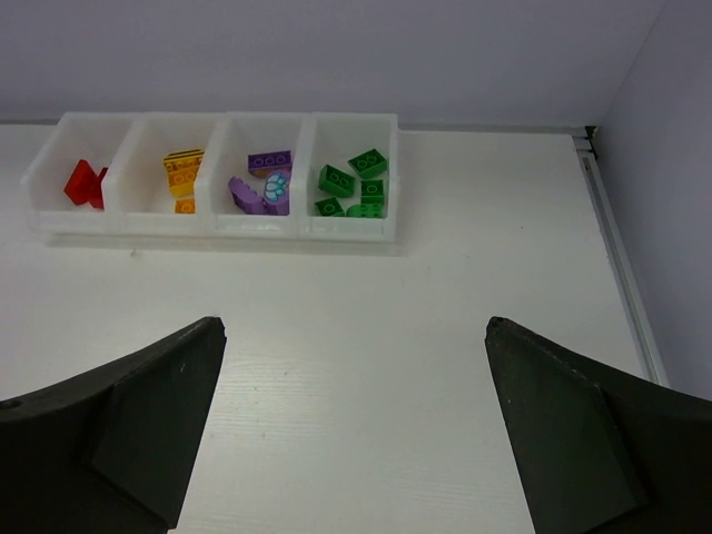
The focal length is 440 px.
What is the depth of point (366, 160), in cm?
62.5
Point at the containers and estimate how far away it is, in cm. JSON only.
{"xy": [211, 226], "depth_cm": 54.9}
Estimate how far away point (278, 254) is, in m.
0.568
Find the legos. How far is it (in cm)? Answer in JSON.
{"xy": [335, 180], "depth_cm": 60.3}
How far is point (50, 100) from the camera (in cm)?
72.3
